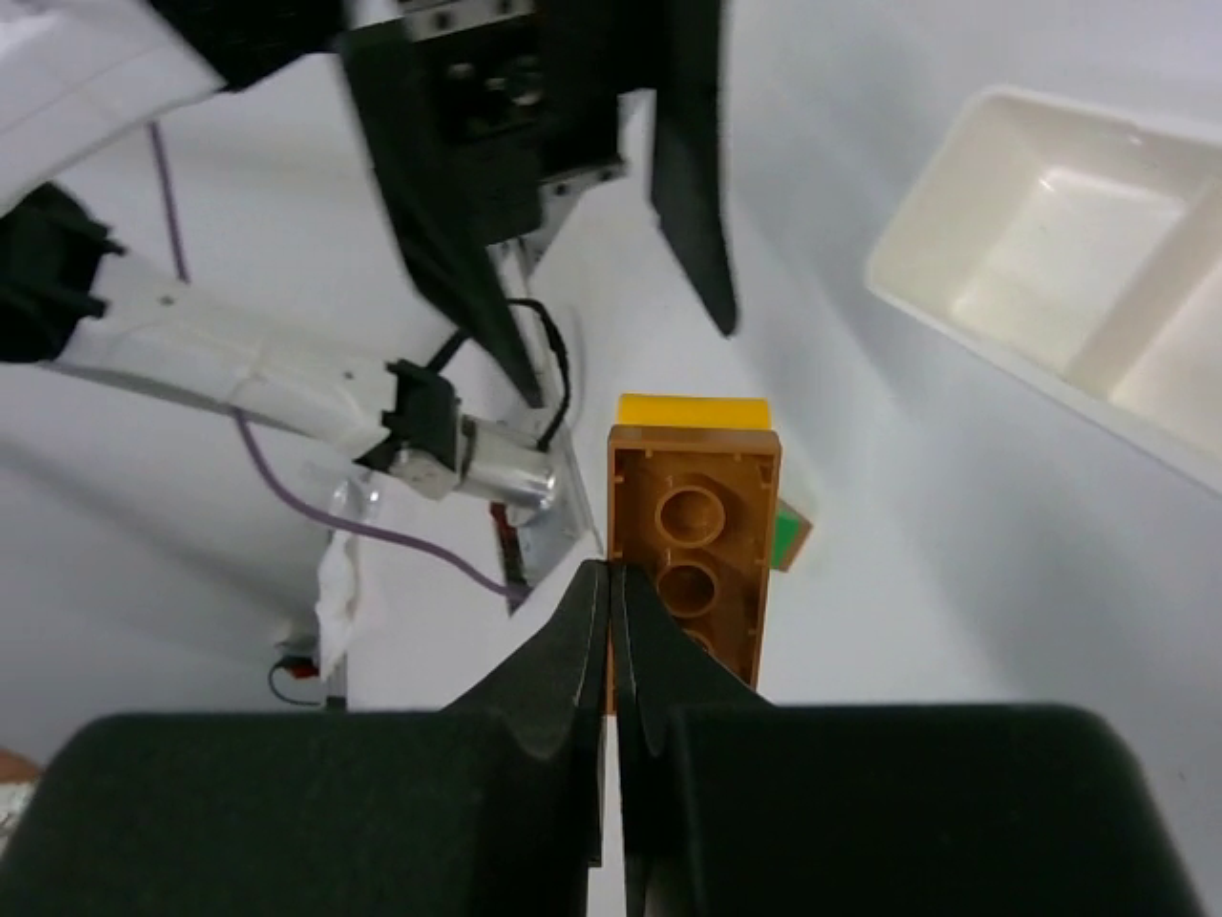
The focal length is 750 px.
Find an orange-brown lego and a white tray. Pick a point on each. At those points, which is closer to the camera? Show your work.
Orange-brown lego: pixel (690, 491), depth ≈ 14.3 cm
White tray: pixel (1054, 239), depth ≈ 33.8 cm
Depths: 14.3 < 33.8
Answer: orange-brown lego
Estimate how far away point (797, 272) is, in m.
0.470
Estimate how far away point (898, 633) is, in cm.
35.5
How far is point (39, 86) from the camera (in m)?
0.303
